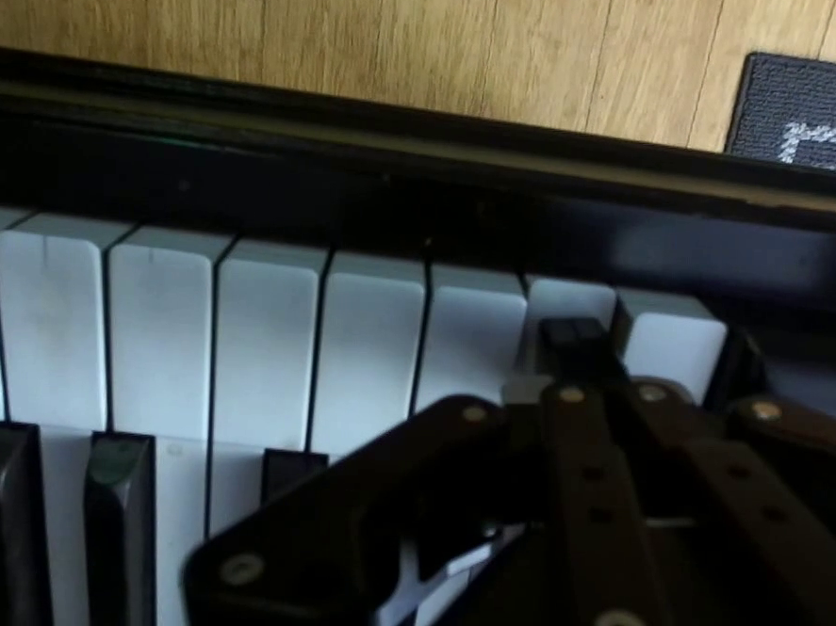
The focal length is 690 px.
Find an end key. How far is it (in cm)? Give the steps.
Location: (675, 347)
Endpoints: (617, 319), (718, 359)
Size in pixels = sqrt((718 - 617)^2 + (359 - 319)^2) = 109 px
Physical size ≈ 2.6 cm
Depth = focal length * physical size / size in pixels = 690 * 2.6 / 109 = 16.5 cm
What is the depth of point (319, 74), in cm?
90.2
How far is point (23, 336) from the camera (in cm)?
16.0
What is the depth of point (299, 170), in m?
0.167
